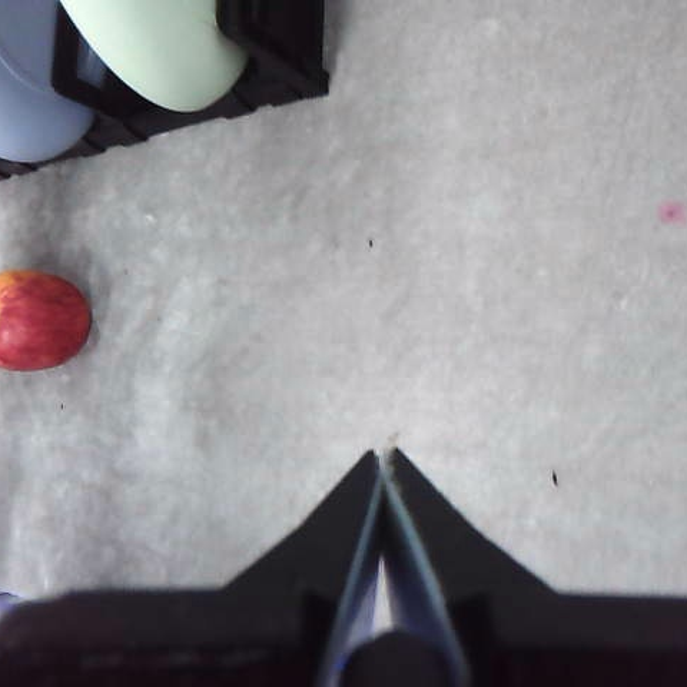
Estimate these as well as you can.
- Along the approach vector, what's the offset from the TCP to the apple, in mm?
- 311 mm ahead.
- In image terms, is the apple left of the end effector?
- Yes
